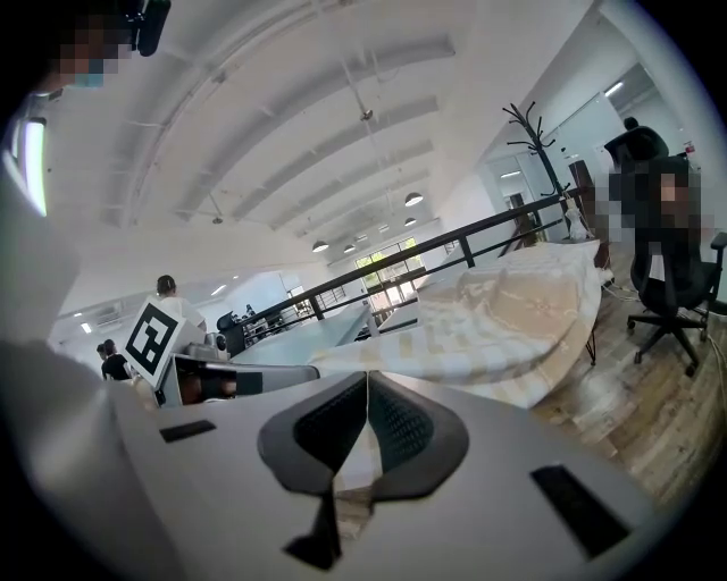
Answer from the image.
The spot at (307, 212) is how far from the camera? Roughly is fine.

4.9 m

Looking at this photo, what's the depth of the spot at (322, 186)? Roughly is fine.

4.1 m

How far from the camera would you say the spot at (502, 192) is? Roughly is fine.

2.8 m

